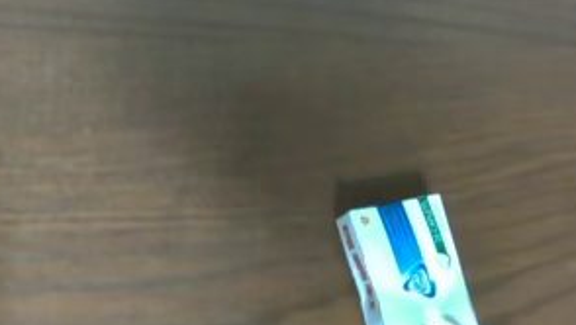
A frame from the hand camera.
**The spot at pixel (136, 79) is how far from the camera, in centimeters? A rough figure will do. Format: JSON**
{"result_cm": 35}

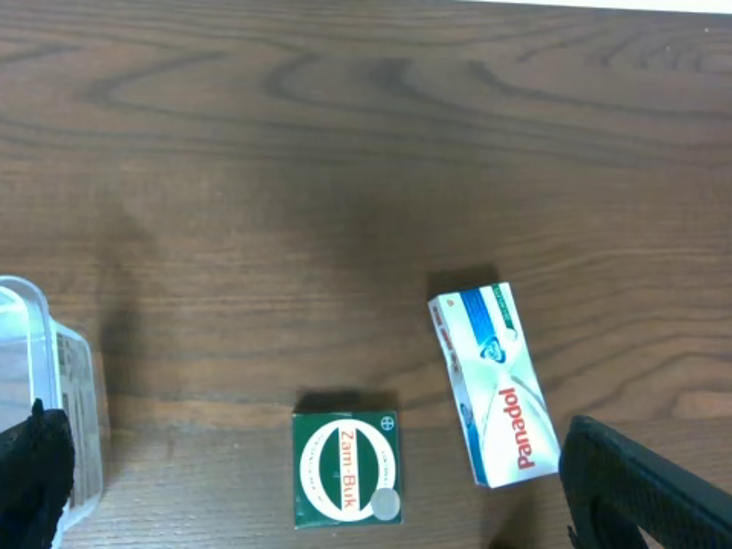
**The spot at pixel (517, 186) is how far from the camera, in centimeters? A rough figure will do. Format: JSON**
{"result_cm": 39}

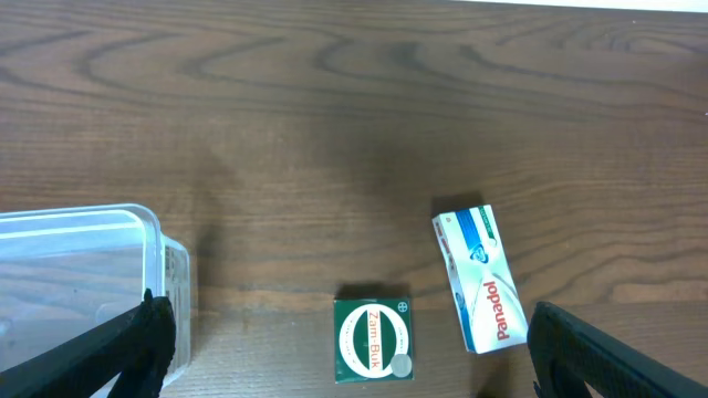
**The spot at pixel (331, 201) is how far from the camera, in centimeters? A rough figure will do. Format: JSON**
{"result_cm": 34}

